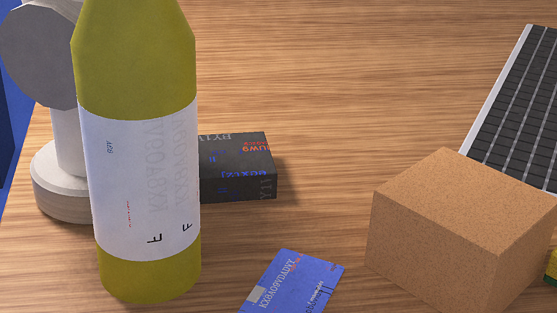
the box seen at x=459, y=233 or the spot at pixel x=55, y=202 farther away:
spot at pixel x=55, y=202
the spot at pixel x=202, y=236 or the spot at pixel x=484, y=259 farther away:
spot at pixel x=202, y=236
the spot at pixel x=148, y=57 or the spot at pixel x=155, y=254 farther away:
spot at pixel x=155, y=254
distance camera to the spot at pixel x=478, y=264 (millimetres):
458
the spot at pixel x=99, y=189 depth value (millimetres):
452
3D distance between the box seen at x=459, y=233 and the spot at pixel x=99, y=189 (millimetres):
240
